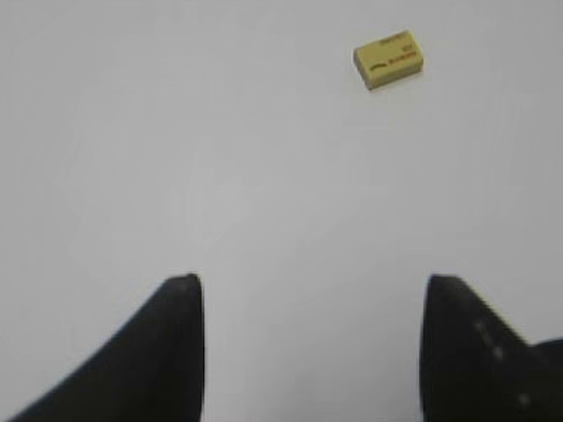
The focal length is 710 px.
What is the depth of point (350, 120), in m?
0.37
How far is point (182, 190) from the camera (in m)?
0.35
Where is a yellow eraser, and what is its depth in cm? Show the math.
Location: (386, 61)
Edge pixels: (360, 70), (418, 48)
Size in pixels = √((418 − 360)² + (70 − 48)²) = 62 px
Real size ≈ 3.3 cm
Distance = focal length × real size ÷ size in pixels = 710 × 3.3 ÷ 62 = 37.8 cm
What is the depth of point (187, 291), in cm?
10.9
